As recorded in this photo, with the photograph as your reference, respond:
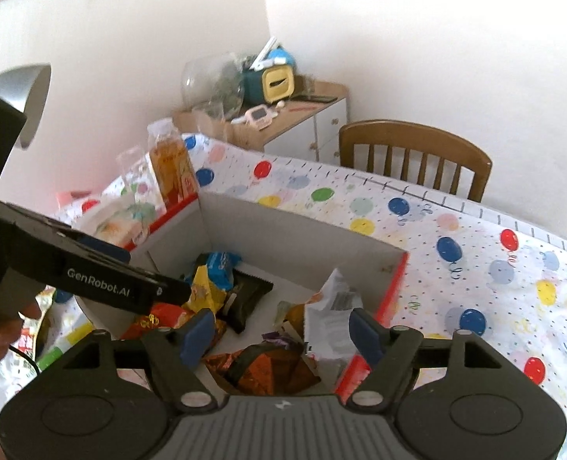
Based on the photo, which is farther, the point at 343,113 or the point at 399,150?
the point at 343,113

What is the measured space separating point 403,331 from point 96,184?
2.682 feet

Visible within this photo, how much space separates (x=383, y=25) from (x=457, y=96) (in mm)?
367

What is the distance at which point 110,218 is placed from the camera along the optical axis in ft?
1.257

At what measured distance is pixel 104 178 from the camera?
68.9 cm

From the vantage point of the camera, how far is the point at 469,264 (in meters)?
0.351

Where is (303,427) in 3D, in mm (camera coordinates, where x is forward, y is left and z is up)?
(46, -4, -38)

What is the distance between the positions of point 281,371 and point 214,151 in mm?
522

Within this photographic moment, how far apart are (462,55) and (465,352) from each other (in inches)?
42.37

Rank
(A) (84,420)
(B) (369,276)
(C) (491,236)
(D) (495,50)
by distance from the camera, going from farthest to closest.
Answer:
(D) (495,50)
(C) (491,236)
(B) (369,276)
(A) (84,420)

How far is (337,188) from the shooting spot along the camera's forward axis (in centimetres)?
53.1

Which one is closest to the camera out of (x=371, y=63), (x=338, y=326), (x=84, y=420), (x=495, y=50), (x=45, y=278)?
(x=84, y=420)

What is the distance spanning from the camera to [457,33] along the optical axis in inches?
27.21

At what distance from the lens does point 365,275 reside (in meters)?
0.288

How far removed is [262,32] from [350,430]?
4.263ft

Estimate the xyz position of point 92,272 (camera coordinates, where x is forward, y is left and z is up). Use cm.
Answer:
(12.4, 9.6, -2.0)

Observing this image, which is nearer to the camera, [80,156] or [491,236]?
[491,236]

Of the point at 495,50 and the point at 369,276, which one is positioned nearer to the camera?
the point at 369,276

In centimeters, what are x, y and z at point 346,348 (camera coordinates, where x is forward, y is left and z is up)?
(24.0, -5.6, -10.4)

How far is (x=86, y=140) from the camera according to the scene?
24.04 inches

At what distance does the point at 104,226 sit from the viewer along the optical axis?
1.212 feet

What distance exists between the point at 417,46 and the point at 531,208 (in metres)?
0.761

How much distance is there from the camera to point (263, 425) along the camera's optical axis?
1.84 inches
